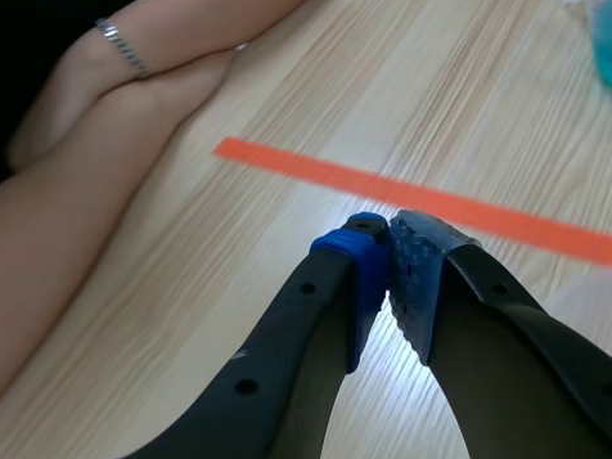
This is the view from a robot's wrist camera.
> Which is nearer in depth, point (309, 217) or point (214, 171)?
Point (309, 217)
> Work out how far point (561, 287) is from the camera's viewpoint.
247mm
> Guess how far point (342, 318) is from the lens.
92mm
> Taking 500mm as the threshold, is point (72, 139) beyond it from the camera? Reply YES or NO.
NO
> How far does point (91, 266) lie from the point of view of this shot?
365mm
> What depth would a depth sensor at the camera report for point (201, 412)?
62mm
